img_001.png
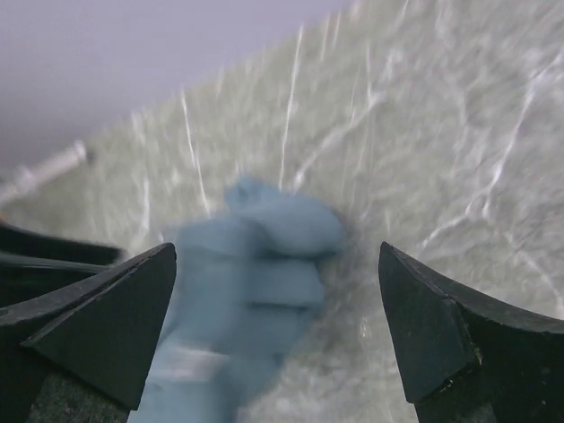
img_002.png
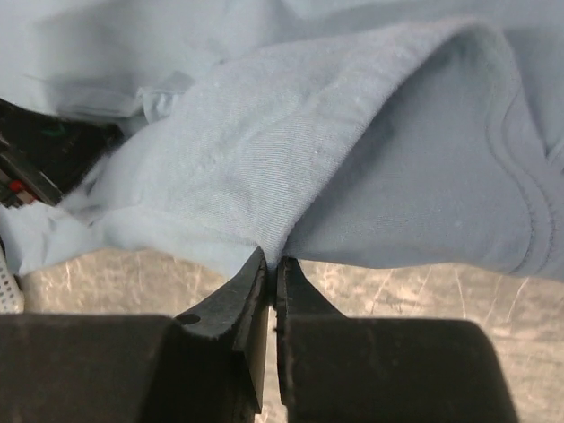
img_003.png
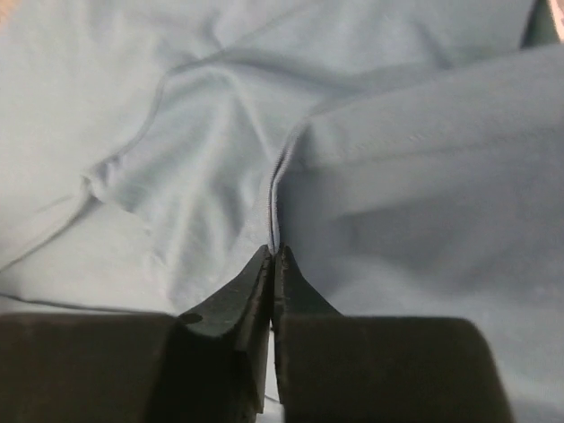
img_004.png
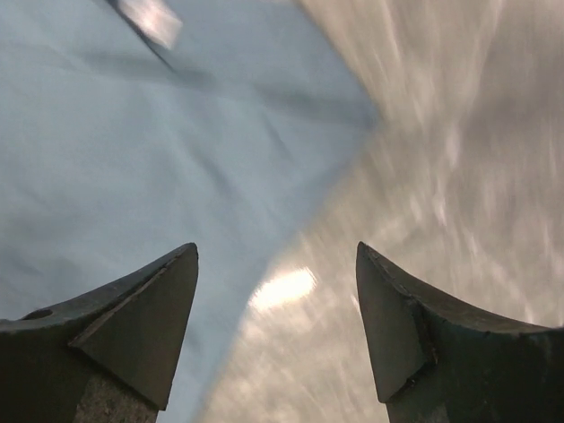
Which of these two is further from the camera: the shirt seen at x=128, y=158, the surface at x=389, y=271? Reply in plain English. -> The shirt seen at x=128, y=158 is the more distant one.
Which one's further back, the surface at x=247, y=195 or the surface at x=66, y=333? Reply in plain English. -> The surface at x=247, y=195 lies farther out.
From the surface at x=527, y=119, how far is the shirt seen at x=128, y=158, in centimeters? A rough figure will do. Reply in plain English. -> About 27 centimeters, straight-line.
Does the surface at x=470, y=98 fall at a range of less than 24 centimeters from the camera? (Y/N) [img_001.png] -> N
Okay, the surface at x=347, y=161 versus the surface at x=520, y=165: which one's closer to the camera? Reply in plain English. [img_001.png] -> That's the surface at x=520, y=165.
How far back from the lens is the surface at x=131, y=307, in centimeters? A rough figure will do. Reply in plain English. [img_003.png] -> Approximately 26 centimeters.
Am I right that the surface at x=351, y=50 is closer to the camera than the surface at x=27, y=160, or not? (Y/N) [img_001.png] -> Y
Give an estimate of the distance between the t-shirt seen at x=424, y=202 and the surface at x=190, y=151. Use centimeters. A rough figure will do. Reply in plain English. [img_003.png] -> I get 12 centimeters.
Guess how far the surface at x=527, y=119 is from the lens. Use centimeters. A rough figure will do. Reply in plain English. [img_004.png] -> Looks like 21 centimeters.
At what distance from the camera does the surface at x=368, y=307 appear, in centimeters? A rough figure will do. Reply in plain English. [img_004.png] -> 12 centimeters, roughly.
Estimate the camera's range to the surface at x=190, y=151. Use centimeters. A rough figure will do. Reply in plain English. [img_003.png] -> Roughly 18 centimeters.
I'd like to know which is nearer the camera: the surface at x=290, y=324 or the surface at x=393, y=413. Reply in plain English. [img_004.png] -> The surface at x=393, y=413 is closest.
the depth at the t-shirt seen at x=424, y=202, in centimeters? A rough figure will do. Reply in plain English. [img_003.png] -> 13 centimeters from the camera.
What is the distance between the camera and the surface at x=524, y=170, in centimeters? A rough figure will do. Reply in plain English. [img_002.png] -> Maybe 17 centimeters.
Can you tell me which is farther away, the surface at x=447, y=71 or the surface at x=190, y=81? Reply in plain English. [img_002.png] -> The more distant is the surface at x=190, y=81.
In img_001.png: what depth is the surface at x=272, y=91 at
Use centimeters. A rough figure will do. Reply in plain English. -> About 53 centimeters from the camera.
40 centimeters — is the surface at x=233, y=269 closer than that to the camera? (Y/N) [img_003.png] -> Y
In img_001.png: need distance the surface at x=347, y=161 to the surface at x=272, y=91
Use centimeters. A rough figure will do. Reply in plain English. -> 19 centimeters or so.
